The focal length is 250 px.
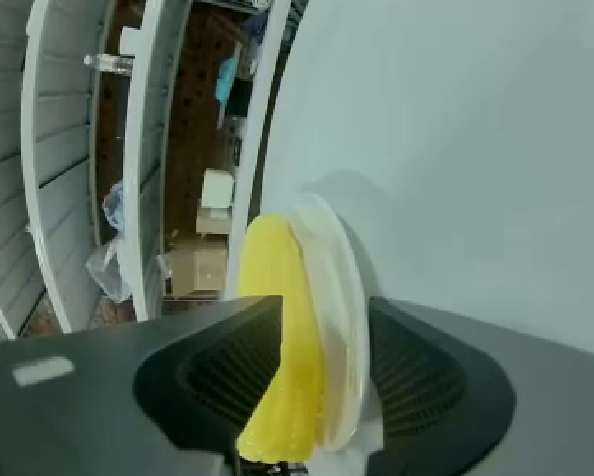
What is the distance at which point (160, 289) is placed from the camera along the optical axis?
159.6 cm

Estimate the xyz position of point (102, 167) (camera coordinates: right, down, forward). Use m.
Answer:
(-1.156, -0.355, 1.251)

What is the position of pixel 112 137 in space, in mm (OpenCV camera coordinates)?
(-1071, -512, 1188)

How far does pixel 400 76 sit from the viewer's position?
0.093 m

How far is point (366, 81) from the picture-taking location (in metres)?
0.116

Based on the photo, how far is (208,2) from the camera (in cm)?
89.5

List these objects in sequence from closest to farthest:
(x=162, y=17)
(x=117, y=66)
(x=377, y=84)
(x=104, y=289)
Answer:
(x=377, y=84) < (x=162, y=17) < (x=117, y=66) < (x=104, y=289)

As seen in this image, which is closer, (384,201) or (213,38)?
(384,201)

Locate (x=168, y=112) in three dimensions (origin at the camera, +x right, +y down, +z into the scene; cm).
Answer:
(-71.1, -63.7, 116.2)

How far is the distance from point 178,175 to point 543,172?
5.256ft

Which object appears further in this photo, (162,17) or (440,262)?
(162,17)

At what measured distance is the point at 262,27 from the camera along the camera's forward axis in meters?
0.710

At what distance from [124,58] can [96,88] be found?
0.582 metres

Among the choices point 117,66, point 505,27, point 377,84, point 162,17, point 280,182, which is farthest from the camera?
point 117,66

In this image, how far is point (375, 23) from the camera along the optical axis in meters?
0.103

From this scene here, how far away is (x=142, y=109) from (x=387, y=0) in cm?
85.1

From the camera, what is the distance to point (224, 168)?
4.854ft

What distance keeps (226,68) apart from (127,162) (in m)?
0.497

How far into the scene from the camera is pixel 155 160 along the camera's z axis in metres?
1.212

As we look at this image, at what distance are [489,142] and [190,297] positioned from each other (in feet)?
6.659

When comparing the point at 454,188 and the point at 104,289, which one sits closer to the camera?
the point at 454,188

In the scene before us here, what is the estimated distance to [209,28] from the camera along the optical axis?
101.5 centimetres

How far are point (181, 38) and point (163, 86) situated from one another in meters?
0.295
